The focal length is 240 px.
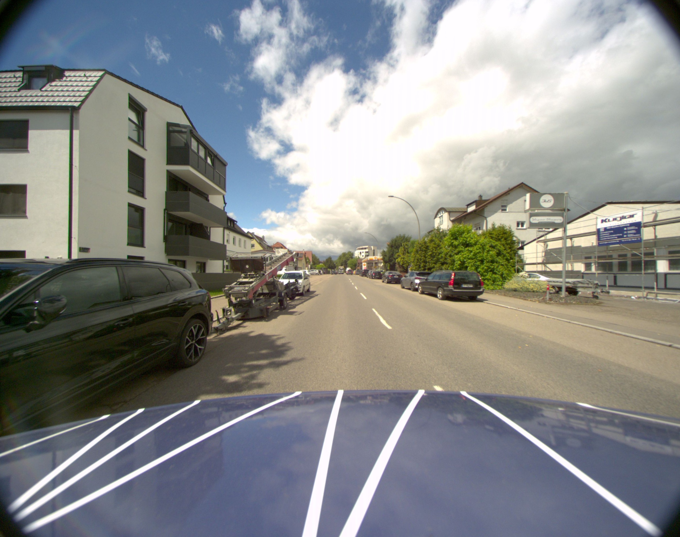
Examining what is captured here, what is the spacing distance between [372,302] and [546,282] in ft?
39.5

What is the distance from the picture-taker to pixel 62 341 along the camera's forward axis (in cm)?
206

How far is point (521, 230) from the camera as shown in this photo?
3363 cm

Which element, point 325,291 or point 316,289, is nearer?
point 325,291

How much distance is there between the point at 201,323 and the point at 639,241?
23.0 m

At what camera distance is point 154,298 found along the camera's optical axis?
349cm

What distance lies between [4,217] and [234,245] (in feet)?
84.0

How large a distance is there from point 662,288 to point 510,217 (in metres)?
21.8

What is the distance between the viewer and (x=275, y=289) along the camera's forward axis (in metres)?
9.43

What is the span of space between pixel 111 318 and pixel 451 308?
10.3 m

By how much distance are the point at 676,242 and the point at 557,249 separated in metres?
7.39

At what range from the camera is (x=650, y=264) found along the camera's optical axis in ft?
48.4

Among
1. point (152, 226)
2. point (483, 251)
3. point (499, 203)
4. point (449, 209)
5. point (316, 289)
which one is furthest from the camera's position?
point (449, 209)

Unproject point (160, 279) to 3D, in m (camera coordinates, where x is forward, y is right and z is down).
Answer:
(3.60, -2.73, 0.13)

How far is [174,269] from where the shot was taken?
53.6ft

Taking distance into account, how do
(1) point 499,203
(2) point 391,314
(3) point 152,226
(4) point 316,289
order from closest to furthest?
1. (2) point 391,314
2. (3) point 152,226
3. (4) point 316,289
4. (1) point 499,203

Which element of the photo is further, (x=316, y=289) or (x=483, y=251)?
(x=316, y=289)

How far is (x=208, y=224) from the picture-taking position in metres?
18.7

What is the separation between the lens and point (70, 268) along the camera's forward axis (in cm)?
991

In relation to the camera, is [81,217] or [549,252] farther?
[549,252]

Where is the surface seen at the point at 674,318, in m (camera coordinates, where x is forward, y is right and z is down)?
(7.79, 10.85, 1.55)

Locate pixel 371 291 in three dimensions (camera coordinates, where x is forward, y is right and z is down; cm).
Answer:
(1735, 219, 146)

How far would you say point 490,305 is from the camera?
421 inches
